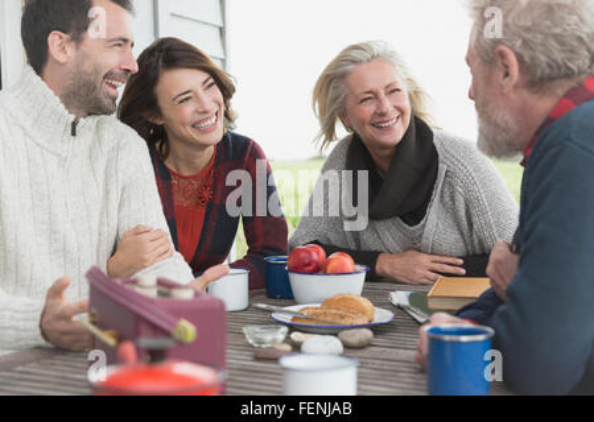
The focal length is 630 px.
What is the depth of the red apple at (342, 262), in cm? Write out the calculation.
Edge pixels: (325, 264), (355, 264)
True span ≈ 7.8 cm
Span in pixels = 355 − 325 = 30 px
Depth = focal length × true span ÷ span in pixels = 630 × 7.8 ÷ 30 = 163.8 cm
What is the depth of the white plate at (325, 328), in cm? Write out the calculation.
Edge pixels: (270, 316), (390, 322)
True span ≈ 26.7 cm
Span in pixels = √((390 − 270)² + (322 − 316)²) = 120 px
Depth = focal length × true span ÷ span in pixels = 630 × 26.7 ÷ 120 = 140.2 cm
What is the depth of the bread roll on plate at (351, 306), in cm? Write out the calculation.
Edge pixels: (325, 299), (374, 315)
True span ≈ 11.7 cm
Span in pixels = √((374 − 325)² + (315 − 299)²) = 52 px
Depth = focal length × true span ÷ span in pixels = 630 × 11.7 ÷ 52 = 141.8 cm
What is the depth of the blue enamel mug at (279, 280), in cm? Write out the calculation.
Edge pixels: (275, 256), (281, 299)
True span ≈ 12.8 cm
Span in pixels = √((281 − 275)² + (299 − 256)²) = 43 px
Depth = focal length × true span ÷ span in pixels = 630 × 12.8 ÷ 43 = 187.5 cm
